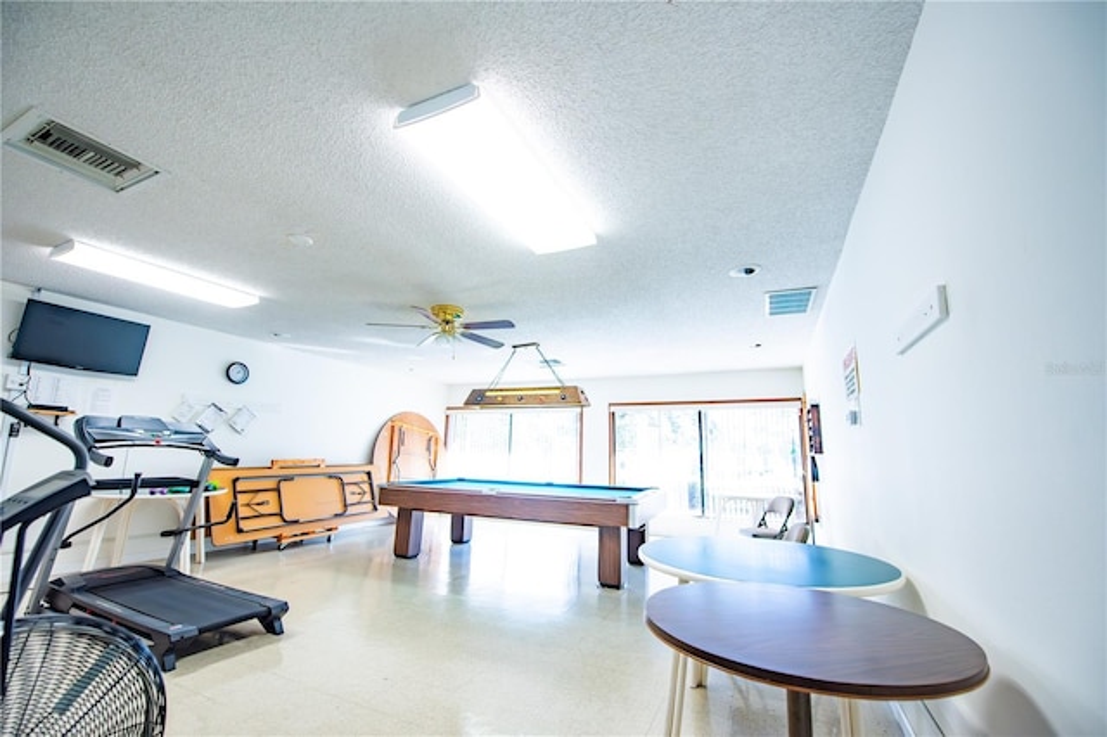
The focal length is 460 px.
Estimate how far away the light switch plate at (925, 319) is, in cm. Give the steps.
Opposite edges: (947, 293), (896, 351)
True size ≈ 25.0 cm
Apparent size = sqrt((947 - 896)^2 + (351 - 293)^2) = 77 px
Distance from the camera = focal length * true size / apparent size = 460 * 25.0 / 77 = 149.4 cm
